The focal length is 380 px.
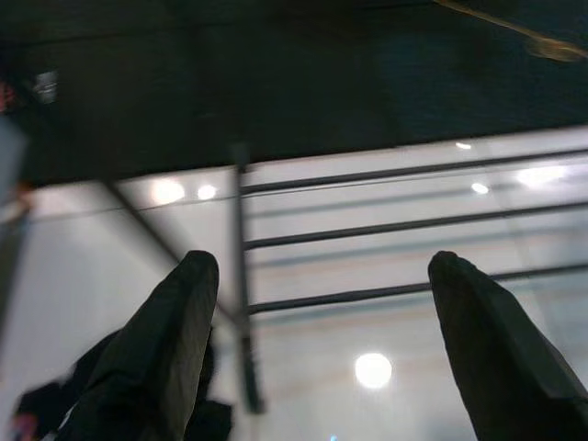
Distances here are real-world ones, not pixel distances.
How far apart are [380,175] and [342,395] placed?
0.38 metres

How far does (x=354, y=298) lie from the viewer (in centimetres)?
58.2

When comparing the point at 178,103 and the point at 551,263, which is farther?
the point at 178,103

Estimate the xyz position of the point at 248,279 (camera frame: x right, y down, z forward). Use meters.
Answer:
(-0.070, 0.092, 0.579)

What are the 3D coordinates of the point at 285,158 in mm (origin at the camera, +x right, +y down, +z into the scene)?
(-18, -138, 821)

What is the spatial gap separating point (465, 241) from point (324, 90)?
467 millimetres

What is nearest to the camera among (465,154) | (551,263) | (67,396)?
(67,396)

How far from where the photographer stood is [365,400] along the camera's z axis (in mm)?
622

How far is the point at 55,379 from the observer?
647 millimetres

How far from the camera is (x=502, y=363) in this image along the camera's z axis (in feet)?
0.22

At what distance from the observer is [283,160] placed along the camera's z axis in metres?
0.82

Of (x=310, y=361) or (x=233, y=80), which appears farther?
(x=233, y=80)

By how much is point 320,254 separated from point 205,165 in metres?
0.32

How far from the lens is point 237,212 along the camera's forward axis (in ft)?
2.04

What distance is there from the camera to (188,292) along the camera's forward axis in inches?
3.25

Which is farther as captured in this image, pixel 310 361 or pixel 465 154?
pixel 465 154

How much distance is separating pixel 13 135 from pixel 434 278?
0.79 m

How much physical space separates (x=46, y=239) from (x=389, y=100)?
2.652ft

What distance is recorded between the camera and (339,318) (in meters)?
0.68

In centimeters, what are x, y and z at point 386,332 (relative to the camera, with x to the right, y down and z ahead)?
(16.8, 20.0, 66.5)

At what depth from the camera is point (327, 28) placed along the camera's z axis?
941 mm

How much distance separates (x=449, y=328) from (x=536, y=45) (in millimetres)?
1071

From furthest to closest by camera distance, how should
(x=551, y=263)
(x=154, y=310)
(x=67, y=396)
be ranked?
(x=551, y=263) > (x=67, y=396) > (x=154, y=310)
